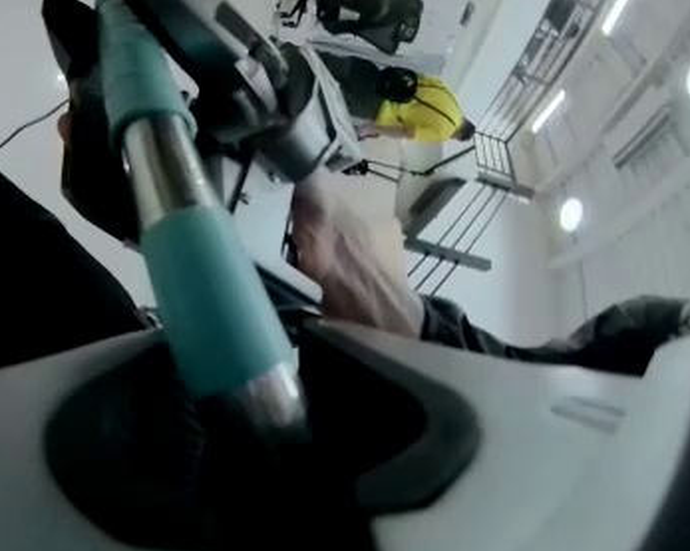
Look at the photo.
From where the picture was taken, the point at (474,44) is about 3.30 metres away.
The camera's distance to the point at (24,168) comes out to 0.39 metres.
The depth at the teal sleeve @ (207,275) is 0.08 metres.
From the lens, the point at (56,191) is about 0.51 metres away.
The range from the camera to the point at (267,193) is 0.14 metres.
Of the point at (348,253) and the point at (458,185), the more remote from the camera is the point at (458,185).
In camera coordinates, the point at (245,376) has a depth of 0.08 metres.
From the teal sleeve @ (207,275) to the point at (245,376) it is 0.03 metres.
